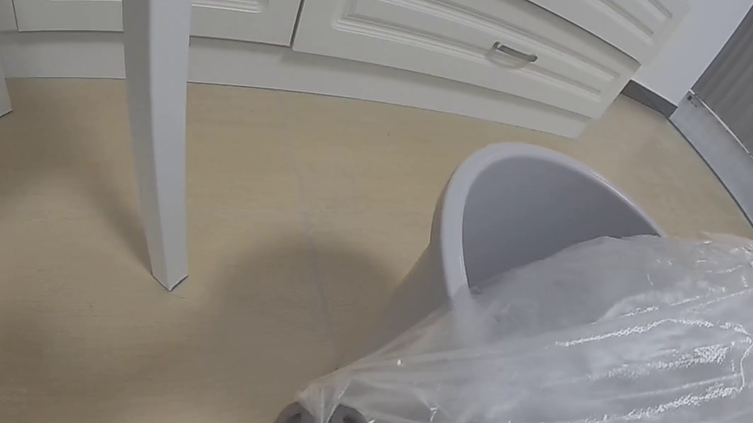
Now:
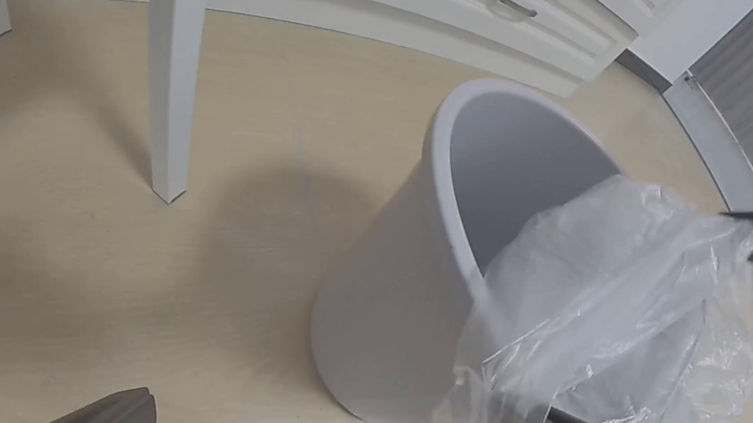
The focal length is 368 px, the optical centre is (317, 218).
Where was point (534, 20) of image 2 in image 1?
[535, 64]
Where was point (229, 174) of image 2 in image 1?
[232, 255]
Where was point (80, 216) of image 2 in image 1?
[79, 306]
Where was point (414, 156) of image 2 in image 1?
[426, 225]
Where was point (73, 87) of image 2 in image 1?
[72, 170]
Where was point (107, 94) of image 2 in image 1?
[106, 176]
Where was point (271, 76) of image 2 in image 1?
[273, 148]
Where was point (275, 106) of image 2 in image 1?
[278, 180]
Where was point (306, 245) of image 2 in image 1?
[317, 328]
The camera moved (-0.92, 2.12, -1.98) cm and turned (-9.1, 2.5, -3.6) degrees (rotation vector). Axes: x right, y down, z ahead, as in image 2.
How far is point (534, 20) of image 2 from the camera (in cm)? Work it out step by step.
Match in image 1: (535, 64)
Lens distortion: too large to triangulate
Estimated depth ≈ 60.4 cm
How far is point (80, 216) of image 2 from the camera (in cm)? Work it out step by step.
Match in image 1: (79, 306)
Lens distortion: too large to triangulate
Estimated depth ≈ 31.7 cm
